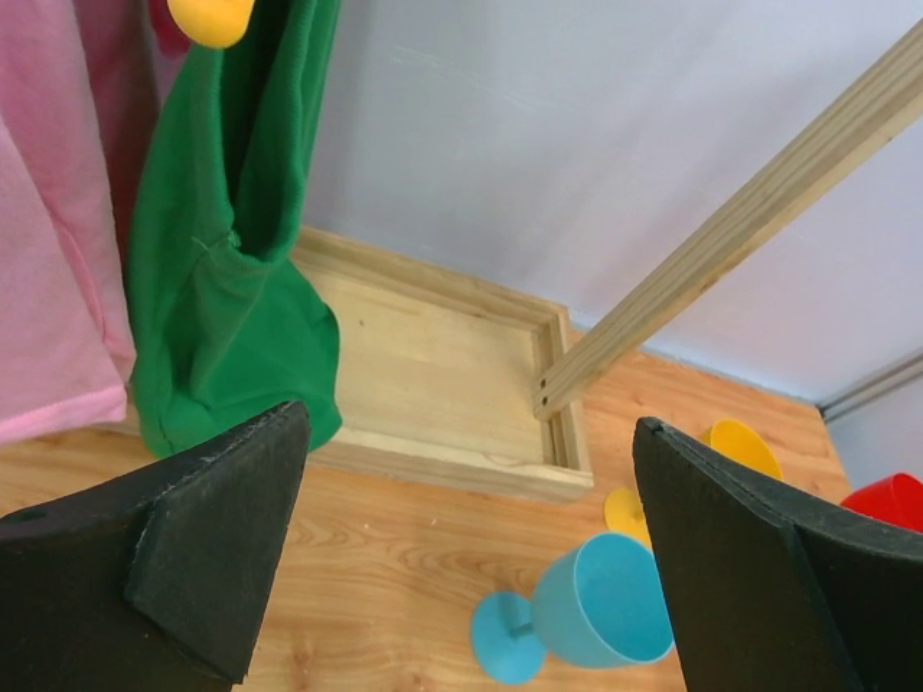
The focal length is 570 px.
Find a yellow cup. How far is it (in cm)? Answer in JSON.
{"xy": [731, 438], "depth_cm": 53.2}
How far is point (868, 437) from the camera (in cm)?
89.8
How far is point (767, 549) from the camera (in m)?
0.081
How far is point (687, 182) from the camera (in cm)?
60.6
